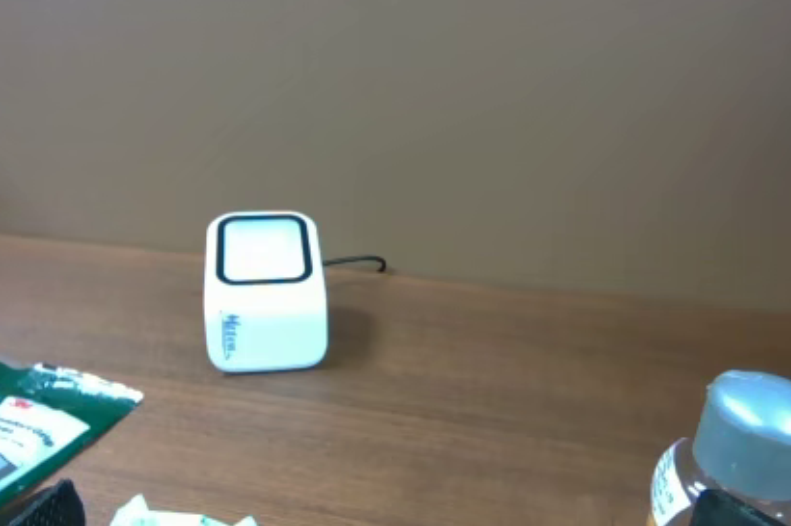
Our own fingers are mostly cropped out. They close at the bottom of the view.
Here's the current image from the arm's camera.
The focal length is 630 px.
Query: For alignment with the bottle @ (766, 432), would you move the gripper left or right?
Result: right
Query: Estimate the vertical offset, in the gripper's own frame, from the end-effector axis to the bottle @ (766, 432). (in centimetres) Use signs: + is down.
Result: 2.5
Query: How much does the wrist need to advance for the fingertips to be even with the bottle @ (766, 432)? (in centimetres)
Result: 5.4
